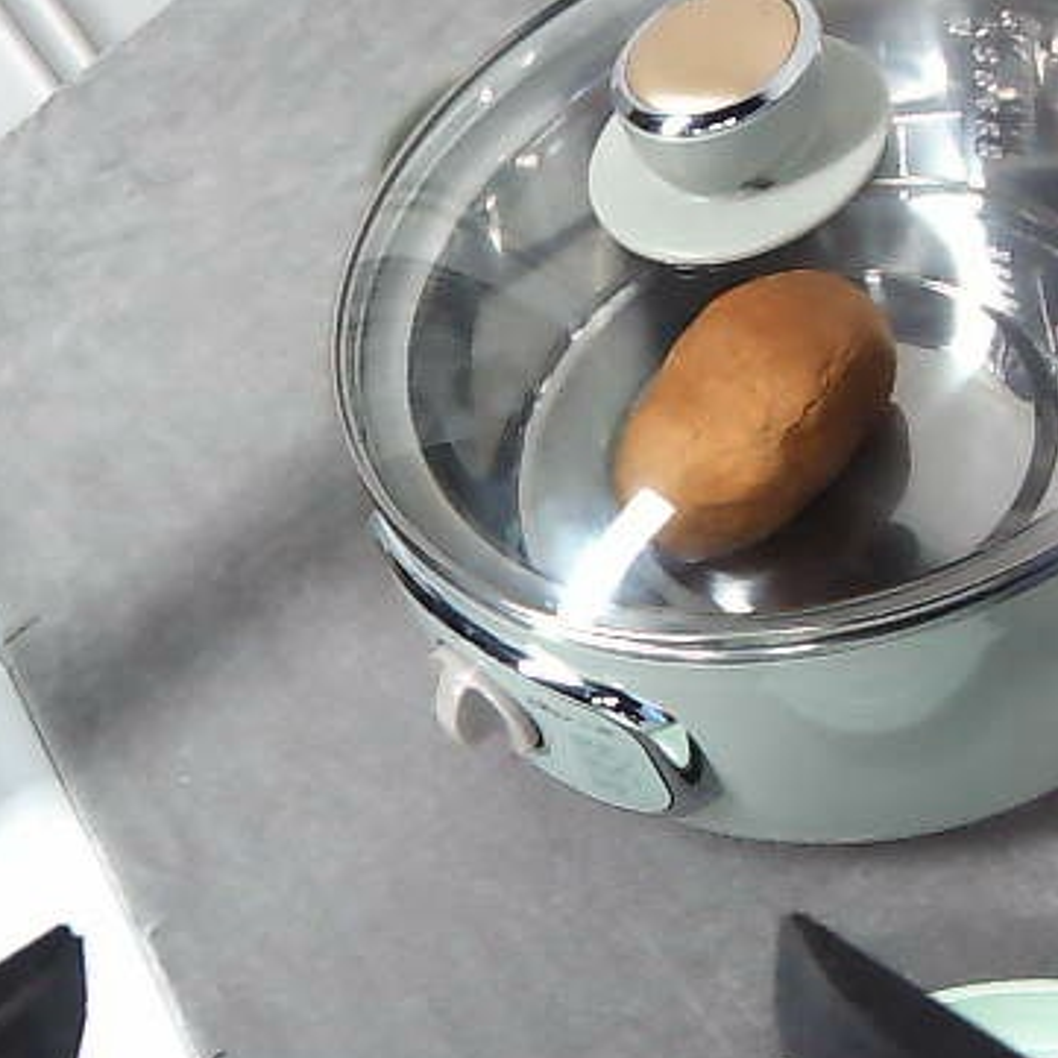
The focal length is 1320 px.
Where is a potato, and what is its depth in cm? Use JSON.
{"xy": [772, 388], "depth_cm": 35.9}
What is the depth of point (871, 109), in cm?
29.9
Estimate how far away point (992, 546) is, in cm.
27.8
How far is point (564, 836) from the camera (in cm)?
43.2
